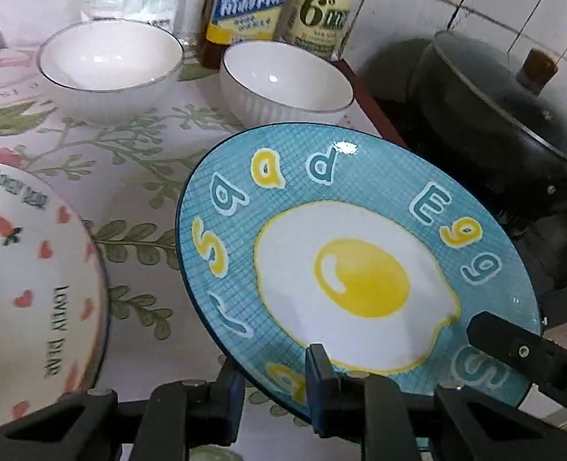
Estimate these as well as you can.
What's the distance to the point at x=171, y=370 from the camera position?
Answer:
22.6 cm, roughly.
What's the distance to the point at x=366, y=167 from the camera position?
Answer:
26.7 cm, roughly.
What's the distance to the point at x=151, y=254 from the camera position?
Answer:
27.1 cm, roughly.
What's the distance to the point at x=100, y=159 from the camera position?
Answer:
31.0 cm, roughly.
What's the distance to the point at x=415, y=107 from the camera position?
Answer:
46.4 cm, roughly.
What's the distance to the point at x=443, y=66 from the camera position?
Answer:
41.3 cm, roughly.
